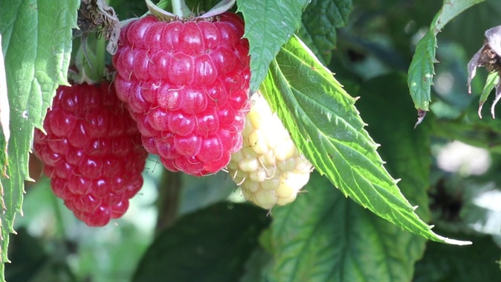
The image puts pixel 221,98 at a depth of 18.9 cm.
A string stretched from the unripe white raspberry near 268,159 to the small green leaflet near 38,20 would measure 4.6 cm.
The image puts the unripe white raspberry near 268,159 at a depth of 20.4 cm.
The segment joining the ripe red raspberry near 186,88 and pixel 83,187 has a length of 3.3 cm.
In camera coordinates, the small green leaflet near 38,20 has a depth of 18.5 cm.
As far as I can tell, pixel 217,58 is 18.7 cm from the camera.
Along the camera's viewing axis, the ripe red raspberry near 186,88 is 18.8 cm out.
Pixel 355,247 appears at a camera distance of 24.6 cm.
